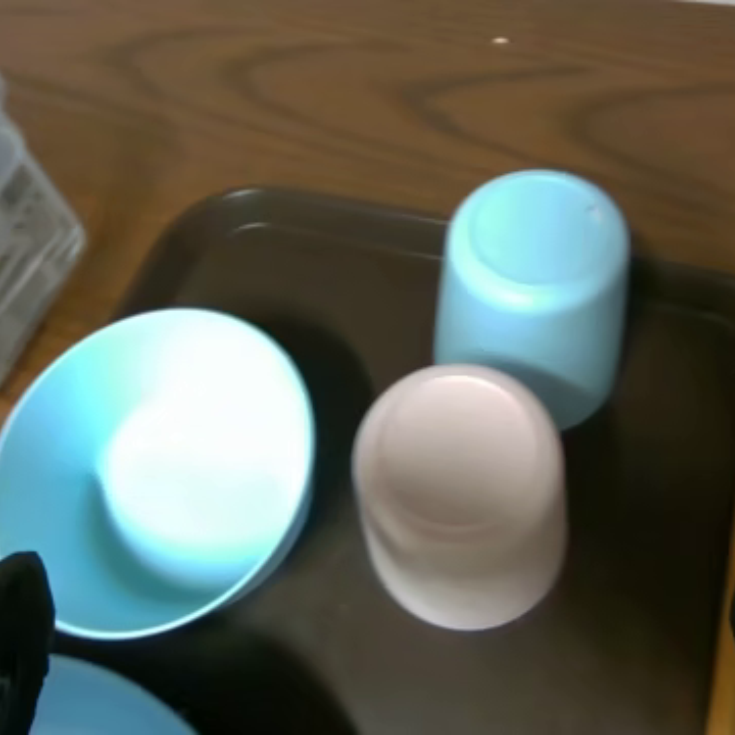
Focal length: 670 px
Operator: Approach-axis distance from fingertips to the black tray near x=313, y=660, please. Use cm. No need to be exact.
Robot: About 10 cm
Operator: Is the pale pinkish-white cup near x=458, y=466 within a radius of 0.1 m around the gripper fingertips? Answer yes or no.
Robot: Yes
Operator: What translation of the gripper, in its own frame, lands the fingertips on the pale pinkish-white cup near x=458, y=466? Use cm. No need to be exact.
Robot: Right by 2 cm, down by 3 cm and forward by 8 cm
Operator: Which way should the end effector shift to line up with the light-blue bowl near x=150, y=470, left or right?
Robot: Left
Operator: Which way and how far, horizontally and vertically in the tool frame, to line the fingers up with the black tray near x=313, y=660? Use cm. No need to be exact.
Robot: Left by 3 cm and down by 12 cm
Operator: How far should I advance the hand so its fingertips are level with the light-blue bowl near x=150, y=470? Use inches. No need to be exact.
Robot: About 6 in
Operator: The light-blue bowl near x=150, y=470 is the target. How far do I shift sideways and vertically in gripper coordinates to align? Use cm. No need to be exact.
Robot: Left by 10 cm and down by 8 cm
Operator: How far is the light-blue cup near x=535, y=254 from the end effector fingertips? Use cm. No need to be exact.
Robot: About 14 cm
